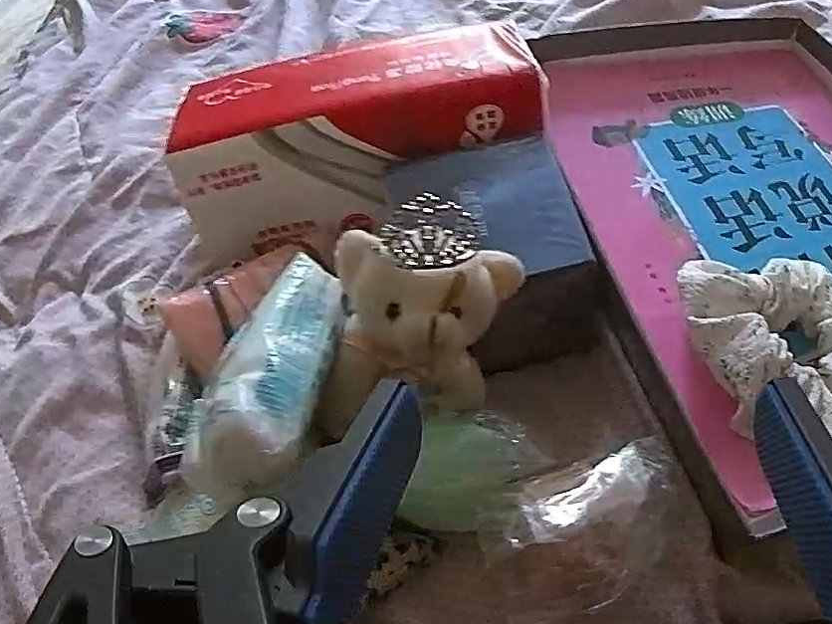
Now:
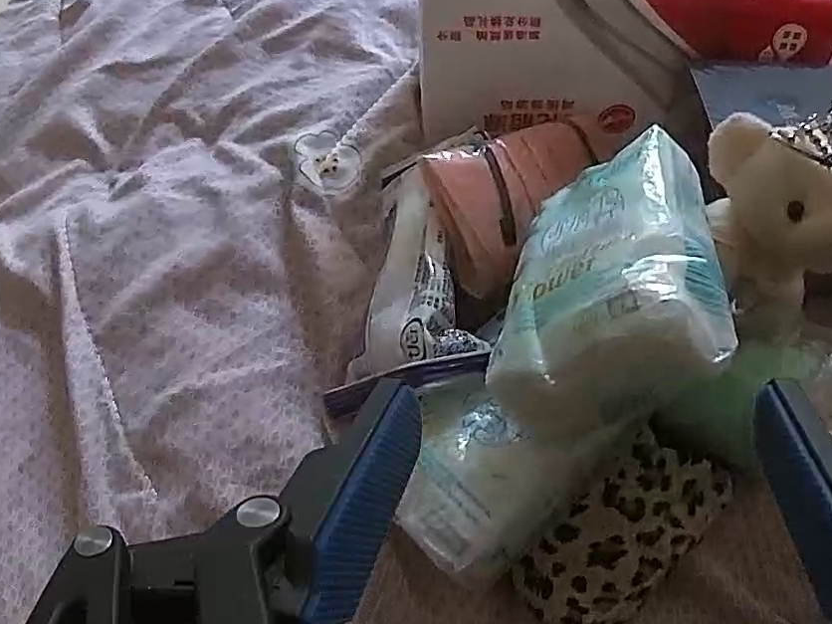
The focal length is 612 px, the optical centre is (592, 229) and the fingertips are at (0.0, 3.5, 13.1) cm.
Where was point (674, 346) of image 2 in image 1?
[242, 446]
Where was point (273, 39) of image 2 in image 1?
[118, 197]
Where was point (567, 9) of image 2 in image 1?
[272, 150]
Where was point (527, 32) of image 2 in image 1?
[250, 176]
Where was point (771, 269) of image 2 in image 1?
[408, 360]
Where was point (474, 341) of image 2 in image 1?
[184, 442]
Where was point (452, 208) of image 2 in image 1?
[183, 339]
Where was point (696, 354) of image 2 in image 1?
[258, 450]
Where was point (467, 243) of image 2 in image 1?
[197, 364]
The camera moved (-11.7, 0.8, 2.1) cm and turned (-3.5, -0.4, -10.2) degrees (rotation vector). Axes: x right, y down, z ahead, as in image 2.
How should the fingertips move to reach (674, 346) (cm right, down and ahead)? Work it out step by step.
In image 1: (242, 446)
Lens distortion: too large to triangulate
Estimated depth ≈ 12.0 cm
Right of the camera = (x - centre x) × depth / focal length = (674 - 592) × 12.0 / 612 = 1.6 cm
Down from the camera = (y - centre y) × depth / focal length = (346 - 229) × 12.0 / 612 = 2.3 cm
From the fingertips = (right, down, depth) - fingertips = (1.6, 2.3, 12.0) - (0.0, 3.5, 13.1) = (1.6, -1.2, -1.1) cm
Between the fingers? maybe
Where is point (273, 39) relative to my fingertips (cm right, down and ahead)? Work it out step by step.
In image 1: (118, 197)
Lens distortion: too large to triangulate
Estimated depth ≈ 26.9 cm
Right of the camera ≈ -16.1 cm
Down from the camera ≈ -9.6 cm
From the fingertips = (right, down, depth) - fingertips = (-16.1, -9.6, 26.9) - (0.0, 3.5, 13.1) = (-16.1, -13.1, 13.8) cm
Between the fingers? no
